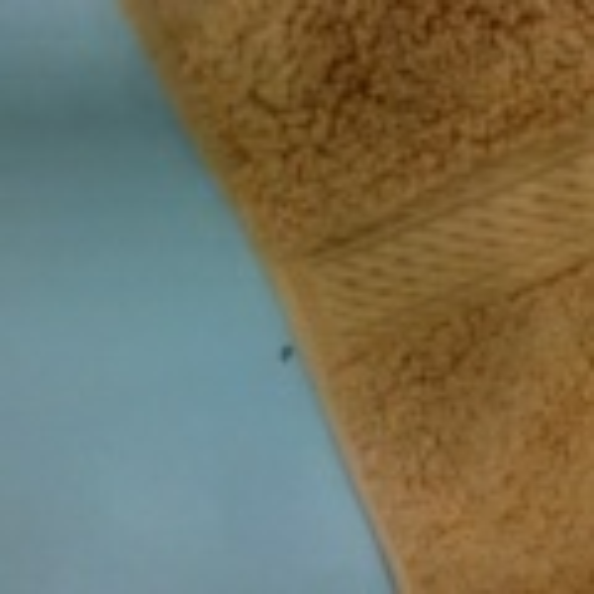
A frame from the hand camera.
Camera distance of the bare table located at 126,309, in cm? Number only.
15
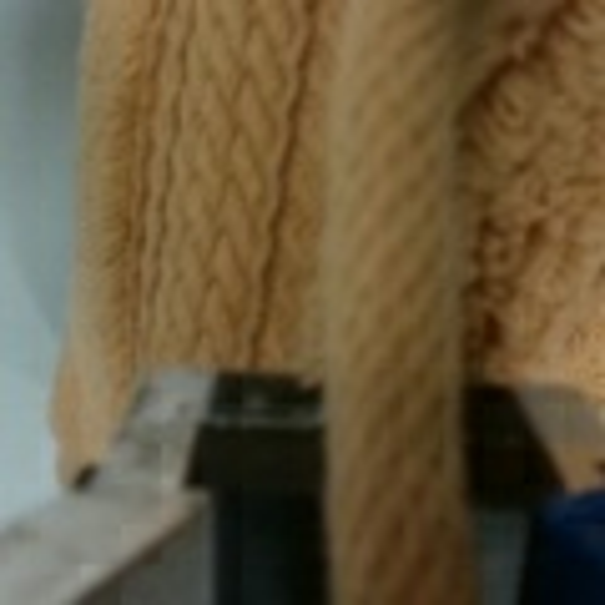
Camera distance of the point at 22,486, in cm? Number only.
22
